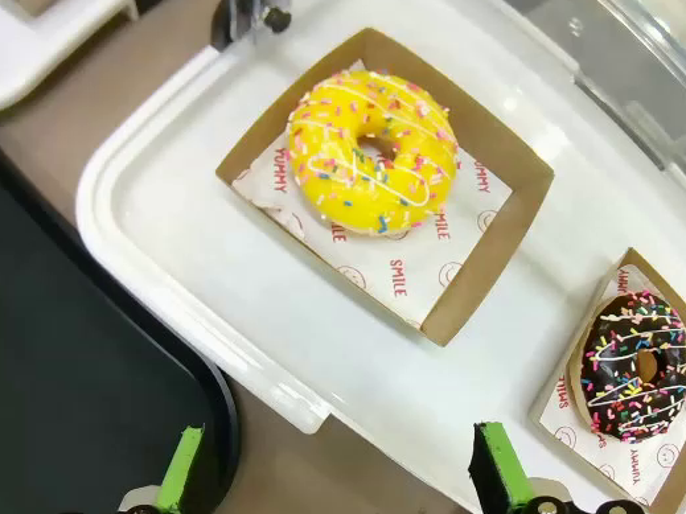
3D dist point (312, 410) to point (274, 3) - 21.3 cm
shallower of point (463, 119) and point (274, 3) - point (274, 3)
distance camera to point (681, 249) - 30.2 cm
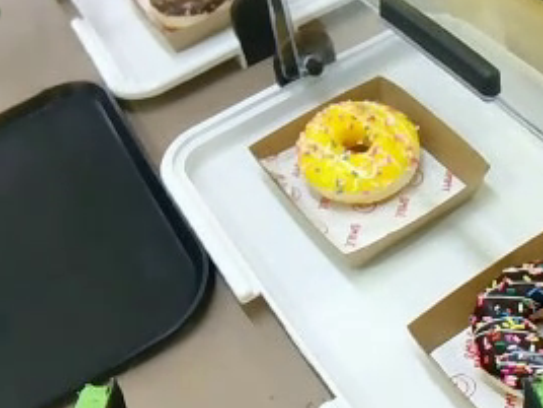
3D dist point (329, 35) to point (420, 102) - 16.3 cm
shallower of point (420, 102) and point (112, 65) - point (420, 102)
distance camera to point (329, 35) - 69.1 cm
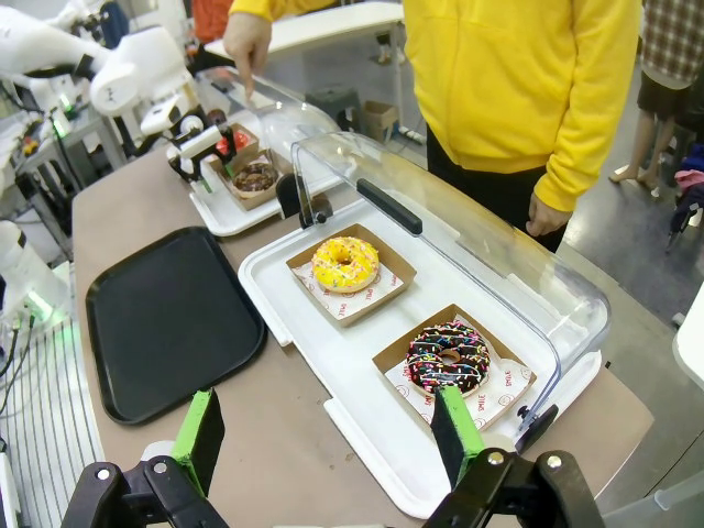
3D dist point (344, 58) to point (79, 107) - 156.3 cm
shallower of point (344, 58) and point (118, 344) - point (118, 344)
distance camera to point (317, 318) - 52.8 cm
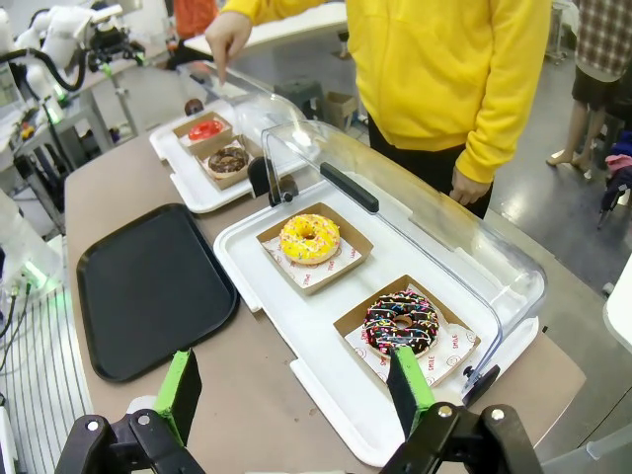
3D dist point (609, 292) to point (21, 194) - 309.1 cm
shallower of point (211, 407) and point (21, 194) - point (211, 407)
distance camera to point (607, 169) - 164.7 cm
